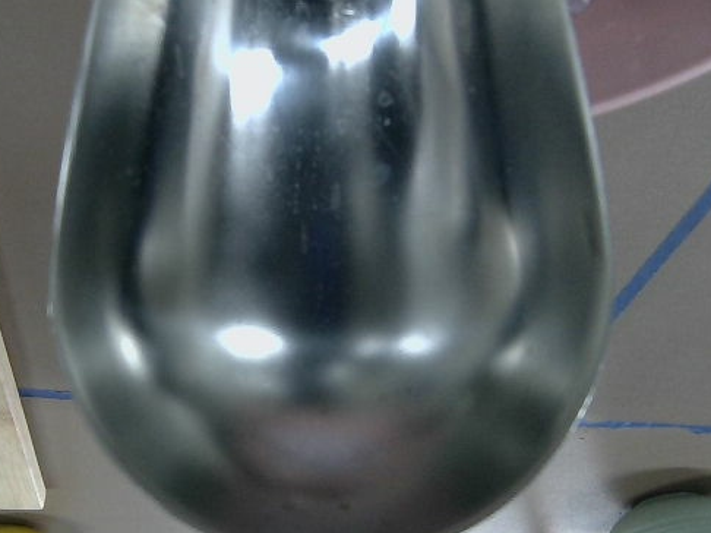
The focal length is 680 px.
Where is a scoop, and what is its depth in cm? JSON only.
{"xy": [332, 290], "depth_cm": 9.7}
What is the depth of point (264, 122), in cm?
9.9
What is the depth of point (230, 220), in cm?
9.8
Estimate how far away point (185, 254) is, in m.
0.100
